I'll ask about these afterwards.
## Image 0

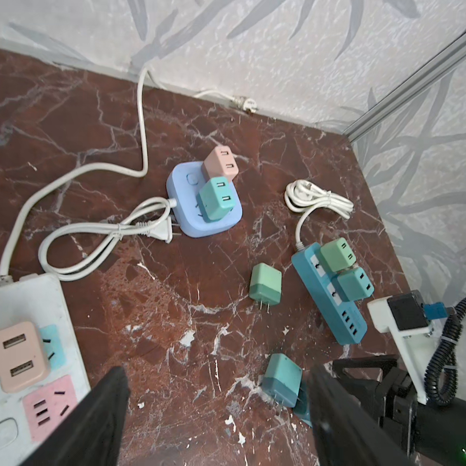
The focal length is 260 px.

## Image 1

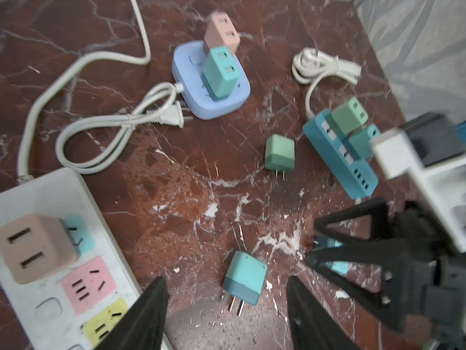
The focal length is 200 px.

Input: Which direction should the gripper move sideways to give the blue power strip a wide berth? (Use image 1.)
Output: Left.
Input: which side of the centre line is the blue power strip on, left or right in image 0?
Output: Right.
